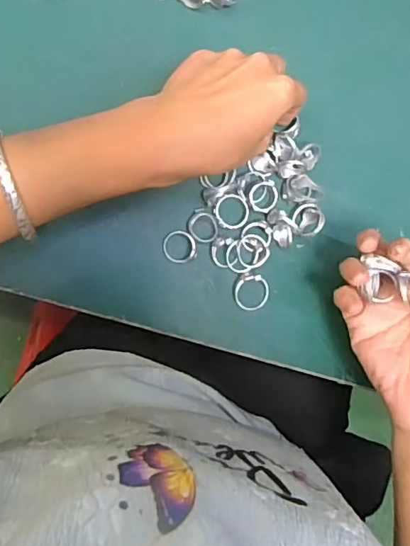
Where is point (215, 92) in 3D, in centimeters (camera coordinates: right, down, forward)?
(0.5, -9.9, 27.9)

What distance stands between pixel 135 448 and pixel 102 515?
49 mm

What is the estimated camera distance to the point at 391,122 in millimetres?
395

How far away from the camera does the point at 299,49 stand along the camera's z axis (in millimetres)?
374

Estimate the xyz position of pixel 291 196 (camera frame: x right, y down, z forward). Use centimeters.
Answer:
(6.1, -5.5, 37.0)

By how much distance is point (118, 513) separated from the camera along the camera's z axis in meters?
0.218

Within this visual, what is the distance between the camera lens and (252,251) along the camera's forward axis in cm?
36.5

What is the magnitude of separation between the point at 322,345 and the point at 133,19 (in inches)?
10.65

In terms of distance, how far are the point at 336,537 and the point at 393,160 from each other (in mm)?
266

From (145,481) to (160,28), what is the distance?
0.290 m

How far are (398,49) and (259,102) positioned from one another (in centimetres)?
17.4

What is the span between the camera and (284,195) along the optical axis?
14.65 inches

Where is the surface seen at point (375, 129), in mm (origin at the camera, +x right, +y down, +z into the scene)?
(129, -109, 392)

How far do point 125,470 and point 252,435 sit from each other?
165 millimetres

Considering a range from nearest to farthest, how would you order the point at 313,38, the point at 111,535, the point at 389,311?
1. the point at 111,535
2. the point at 389,311
3. the point at 313,38

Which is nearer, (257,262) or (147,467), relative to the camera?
(147,467)

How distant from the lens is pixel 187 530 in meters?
0.224

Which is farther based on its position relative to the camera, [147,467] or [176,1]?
[176,1]

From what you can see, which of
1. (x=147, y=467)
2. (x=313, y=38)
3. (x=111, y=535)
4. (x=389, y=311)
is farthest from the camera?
(x=313, y=38)

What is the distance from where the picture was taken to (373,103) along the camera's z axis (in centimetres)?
39.0

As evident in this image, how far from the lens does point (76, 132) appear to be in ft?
0.875

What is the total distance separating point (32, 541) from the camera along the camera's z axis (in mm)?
196

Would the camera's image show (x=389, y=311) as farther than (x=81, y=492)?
Yes
